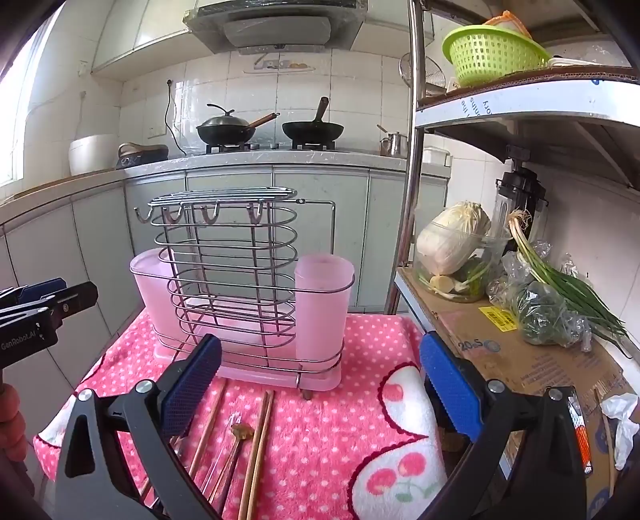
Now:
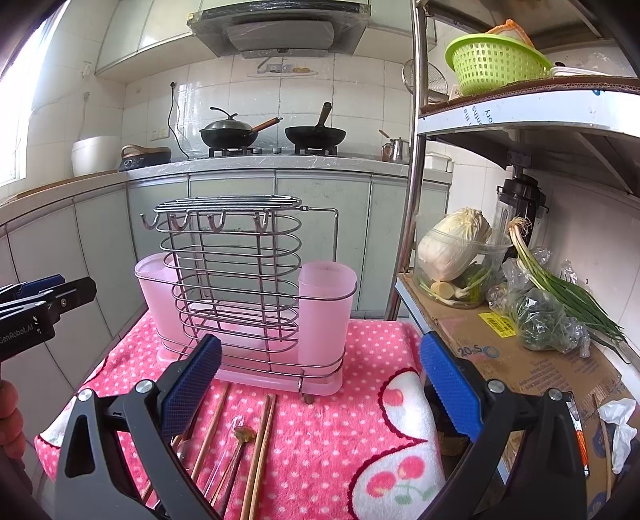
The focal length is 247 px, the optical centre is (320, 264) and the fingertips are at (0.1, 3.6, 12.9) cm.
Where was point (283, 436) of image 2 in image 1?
[281, 433]
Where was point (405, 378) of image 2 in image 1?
[405, 372]
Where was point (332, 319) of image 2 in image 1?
[330, 312]
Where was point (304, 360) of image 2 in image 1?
[302, 355]
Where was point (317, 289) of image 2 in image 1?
[313, 282]
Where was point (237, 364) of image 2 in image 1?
[234, 360]
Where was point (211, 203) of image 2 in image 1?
[205, 196]
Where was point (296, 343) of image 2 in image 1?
[293, 337]
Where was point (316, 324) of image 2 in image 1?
[313, 317]
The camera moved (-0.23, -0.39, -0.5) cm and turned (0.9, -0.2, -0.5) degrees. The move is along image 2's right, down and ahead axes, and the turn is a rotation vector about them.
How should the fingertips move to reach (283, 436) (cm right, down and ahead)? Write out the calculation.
Match in image 1: (281, 433)
Lens distortion: too large to triangulate
Estimated depth ≈ 23.1 cm
Right of the camera ≈ -4.3 cm
Down from the camera ≈ 19.8 cm
Offset = (right, down, depth) − fingertips = (-4.3, 19.8, 23.1) − (0.1, 3.6, 12.9) = (-4.4, 16.2, 10.2) cm
Would the fingertips close on that exact spot? no
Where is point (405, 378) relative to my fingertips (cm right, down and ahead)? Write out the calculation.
Match in image 1: (405, 372)
Lens distortion: too large to triangulate
Estimated depth ≈ 30.3 cm
Right of the camera ≈ 11.8 cm
Down from the camera ≈ 15.9 cm
Offset = (right, down, depth) − fingertips = (11.8, 15.9, 30.3) − (0.1, 3.6, 12.9) = (11.7, 12.3, 17.4) cm
Would the fingertips close on that exact spot? no
